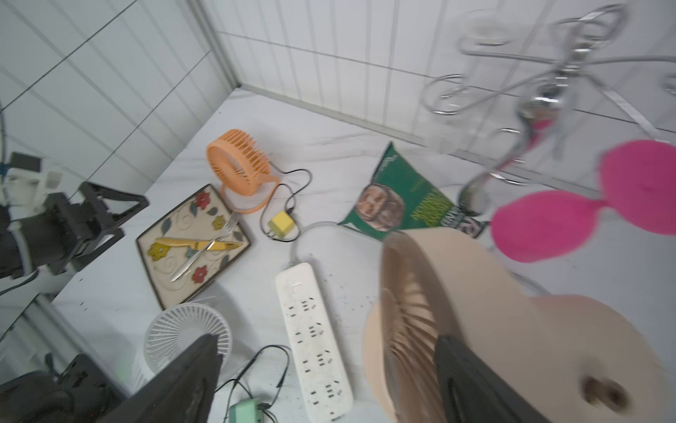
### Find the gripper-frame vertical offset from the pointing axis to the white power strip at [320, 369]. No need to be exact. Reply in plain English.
Around 314 mm down, I think.

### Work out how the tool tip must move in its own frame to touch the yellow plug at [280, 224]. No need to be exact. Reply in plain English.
Go 116 mm to the left, 166 mm down and 388 mm forward.

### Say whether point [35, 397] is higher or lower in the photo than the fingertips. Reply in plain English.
Point [35, 397] is lower in the photo.

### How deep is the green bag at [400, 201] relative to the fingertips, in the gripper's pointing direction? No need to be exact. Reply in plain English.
About 329 mm along the axis.

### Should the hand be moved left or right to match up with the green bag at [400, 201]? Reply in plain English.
From what I can see, right.

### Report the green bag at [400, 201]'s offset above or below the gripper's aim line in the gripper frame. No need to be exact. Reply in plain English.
For the arm to point straight at the green bag at [400, 201], its up/down shift in the gripper's own frame is 88 mm down.

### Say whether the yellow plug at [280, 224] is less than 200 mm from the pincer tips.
no

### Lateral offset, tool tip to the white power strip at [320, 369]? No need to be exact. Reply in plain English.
About 21 mm to the left, I think.

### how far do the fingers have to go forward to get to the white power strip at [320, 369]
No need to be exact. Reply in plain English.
That'd be 185 mm.

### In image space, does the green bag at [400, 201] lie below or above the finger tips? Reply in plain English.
The green bag at [400, 201] appears above the finger tips in the picture.

